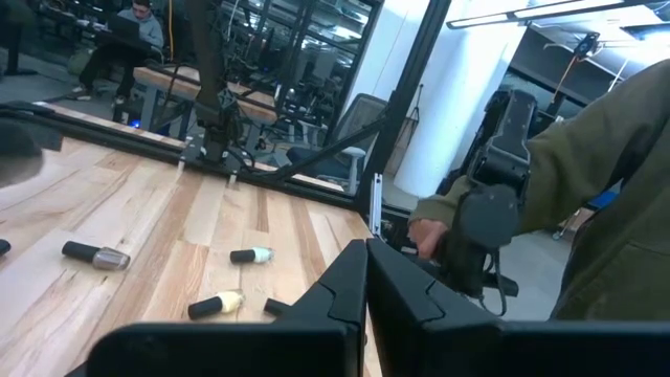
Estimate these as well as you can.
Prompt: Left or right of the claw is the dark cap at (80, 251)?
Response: left

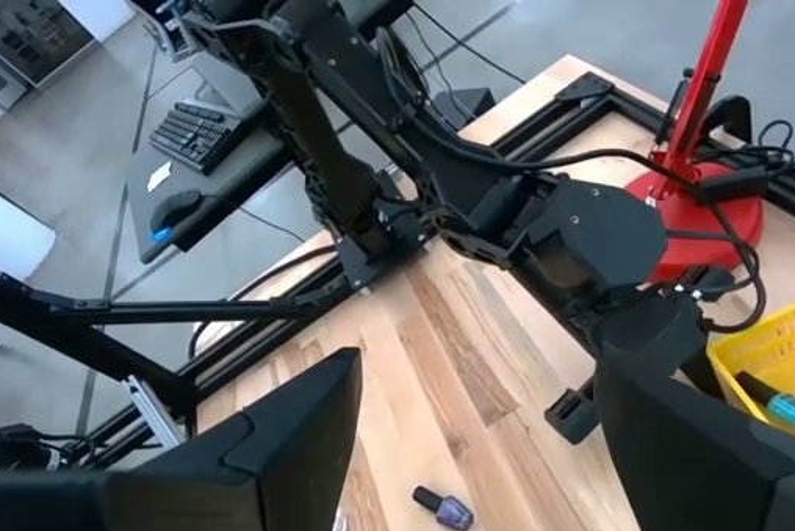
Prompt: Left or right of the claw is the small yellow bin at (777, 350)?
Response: right

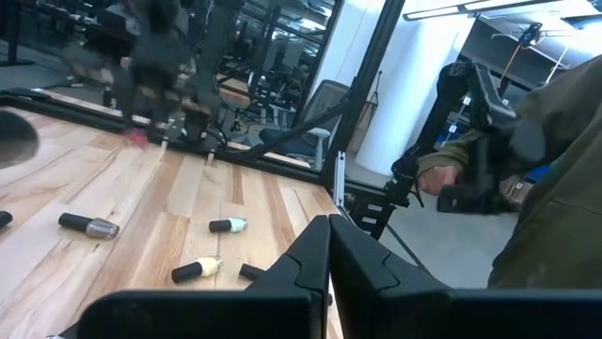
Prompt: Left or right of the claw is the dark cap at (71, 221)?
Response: left

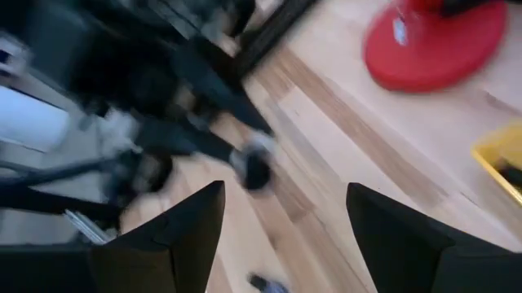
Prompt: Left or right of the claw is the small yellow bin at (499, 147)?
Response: right

